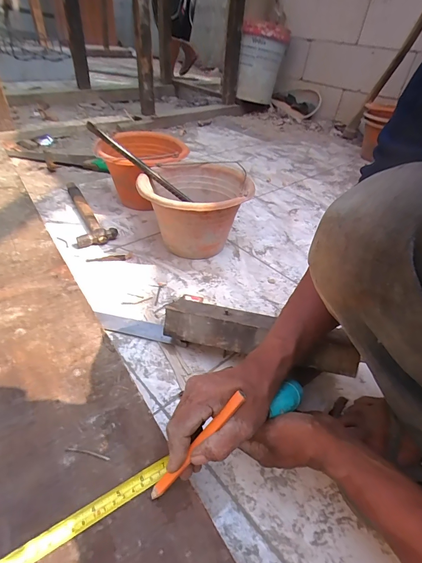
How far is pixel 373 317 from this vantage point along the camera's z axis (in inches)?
9.41

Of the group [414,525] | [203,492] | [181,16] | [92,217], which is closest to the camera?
[414,525]

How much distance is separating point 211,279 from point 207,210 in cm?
15.5

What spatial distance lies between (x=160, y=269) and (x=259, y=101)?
5.184 ft

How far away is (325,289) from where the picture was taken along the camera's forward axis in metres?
0.254

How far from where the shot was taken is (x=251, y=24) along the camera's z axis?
4.931 ft

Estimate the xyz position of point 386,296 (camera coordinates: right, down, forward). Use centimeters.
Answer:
(12.6, 1.1, 21.9)

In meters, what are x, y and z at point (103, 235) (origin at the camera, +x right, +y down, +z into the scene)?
(-0.259, -0.110, 0.732)

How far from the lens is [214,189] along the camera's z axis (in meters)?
0.774

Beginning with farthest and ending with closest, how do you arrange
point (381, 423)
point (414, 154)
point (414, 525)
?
point (381, 423), point (414, 525), point (414, 154)

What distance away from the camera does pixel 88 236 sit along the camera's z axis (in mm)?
721

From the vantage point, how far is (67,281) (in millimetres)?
543

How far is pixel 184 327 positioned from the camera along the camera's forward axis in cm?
48.1

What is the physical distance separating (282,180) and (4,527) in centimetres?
112.1

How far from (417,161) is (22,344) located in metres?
0.505

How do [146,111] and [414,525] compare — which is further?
[146,111]

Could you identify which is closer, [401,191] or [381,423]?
[401,191]

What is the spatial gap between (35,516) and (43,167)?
1.081 metres

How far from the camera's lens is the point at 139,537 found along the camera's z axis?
290mm

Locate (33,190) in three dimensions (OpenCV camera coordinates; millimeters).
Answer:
(-539, -278, 925)

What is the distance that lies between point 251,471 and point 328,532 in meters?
0.103

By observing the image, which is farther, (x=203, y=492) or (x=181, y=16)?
(x=181, y=16)

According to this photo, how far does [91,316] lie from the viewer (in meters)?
0.489
